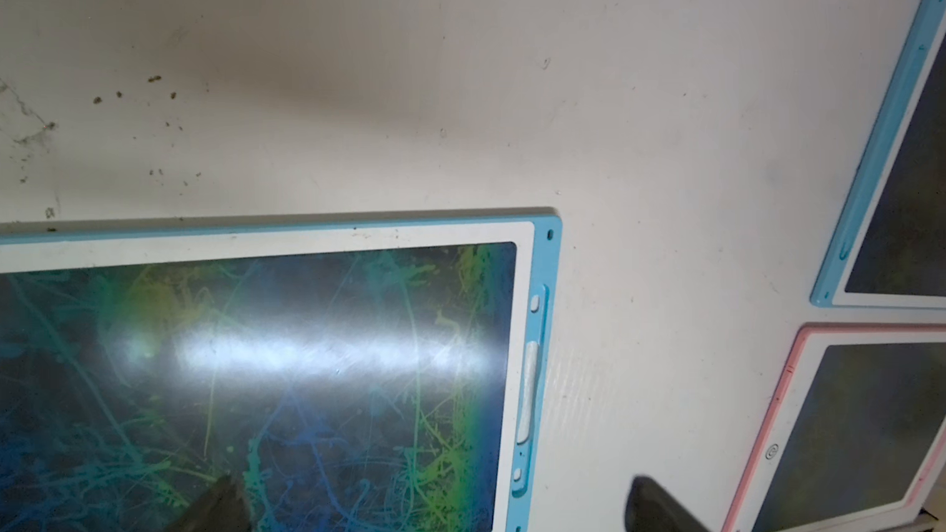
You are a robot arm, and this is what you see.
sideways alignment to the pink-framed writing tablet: right: 14.3 inches
